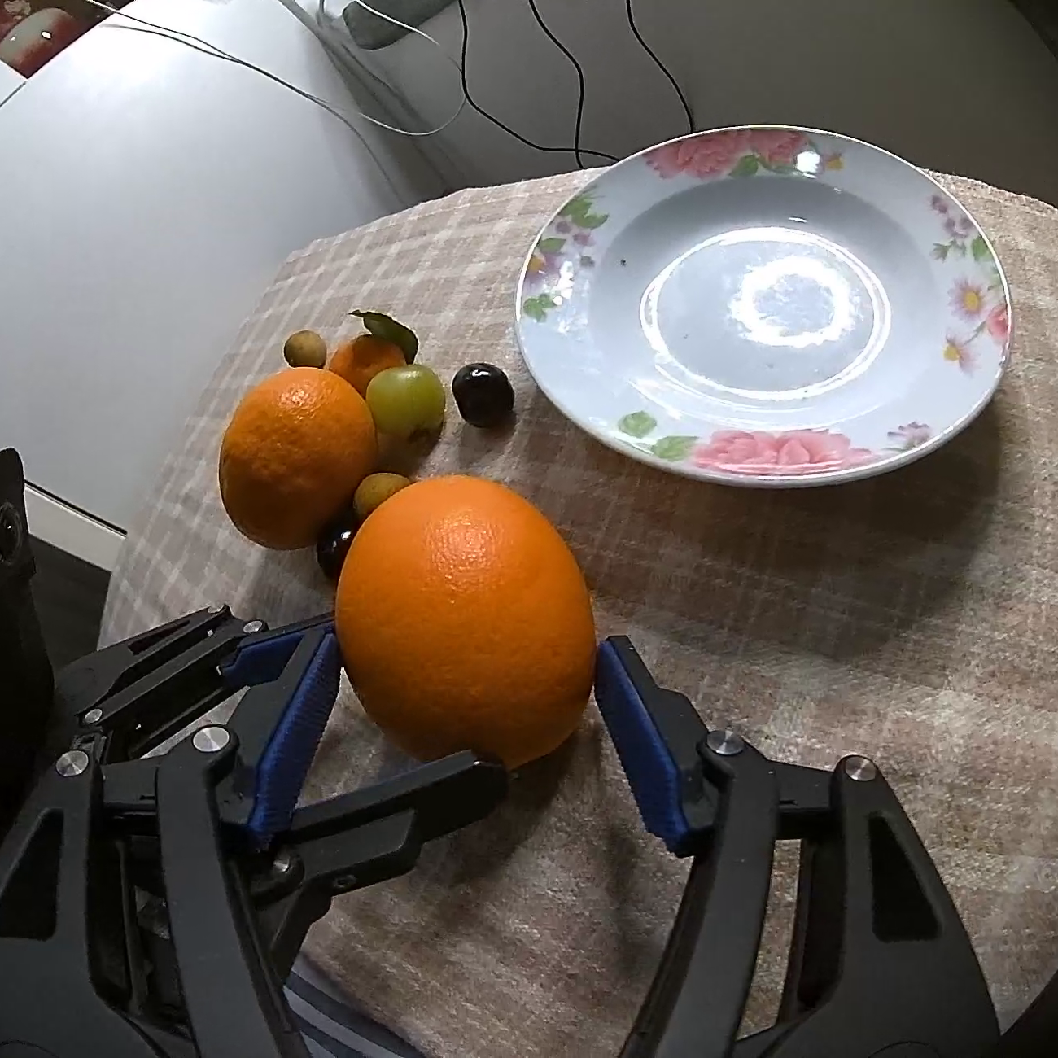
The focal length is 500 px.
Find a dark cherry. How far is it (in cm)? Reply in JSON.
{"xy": [483, 391], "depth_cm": 18.3}
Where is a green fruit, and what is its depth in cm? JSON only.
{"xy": [406, 398], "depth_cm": 19.8}
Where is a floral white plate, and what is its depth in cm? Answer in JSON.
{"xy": [776, 306], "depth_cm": 13.9}
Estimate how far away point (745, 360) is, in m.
0.14
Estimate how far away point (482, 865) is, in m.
0.12
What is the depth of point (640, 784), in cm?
7.8
